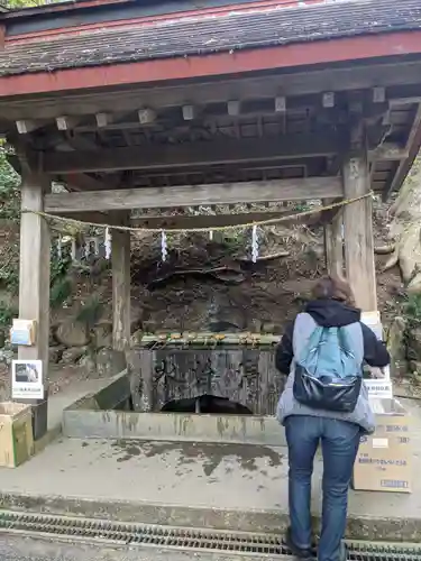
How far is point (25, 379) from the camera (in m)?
3.887
